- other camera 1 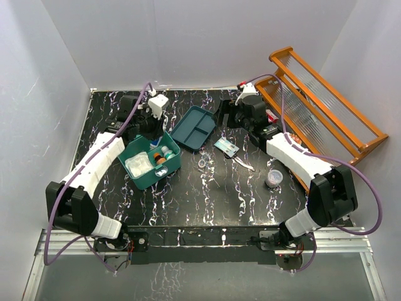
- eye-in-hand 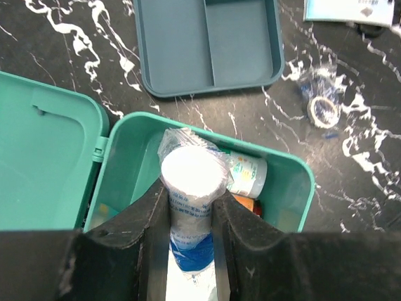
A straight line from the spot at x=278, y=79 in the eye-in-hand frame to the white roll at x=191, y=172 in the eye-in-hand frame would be 0.248 m long.
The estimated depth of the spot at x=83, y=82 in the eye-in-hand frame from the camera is 0.323 m.
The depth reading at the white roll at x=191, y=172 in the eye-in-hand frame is 0.118 m.
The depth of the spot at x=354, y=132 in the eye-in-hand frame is 0.329 m.
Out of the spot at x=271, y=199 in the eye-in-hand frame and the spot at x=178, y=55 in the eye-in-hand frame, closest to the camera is the spot at x=271, y=199 in the eye-in-hand frame.
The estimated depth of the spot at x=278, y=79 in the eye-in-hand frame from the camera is 0.326 m.
